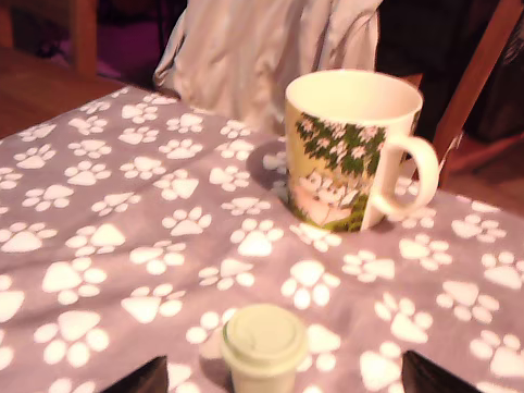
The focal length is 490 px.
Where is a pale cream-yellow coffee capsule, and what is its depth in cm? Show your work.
Position in the image: (265, 343)
Opposite edges: (221, 343), (294, 371)
Size in the image = √((294 − 221)² + (371 − 343)²) = 78 px
Real size ≈ 3.1 cm
Depth = focal length × real size ÷ size in the image = 490 × 3.1 ÷ 78 = 19.5 cm
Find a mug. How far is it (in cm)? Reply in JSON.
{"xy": [350, 124], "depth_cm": 27.0}
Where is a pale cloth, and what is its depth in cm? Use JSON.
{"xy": [236, 49], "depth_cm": 59.9}
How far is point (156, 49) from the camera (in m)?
2.930
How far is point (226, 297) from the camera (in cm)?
26.5
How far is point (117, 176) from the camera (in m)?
0.366
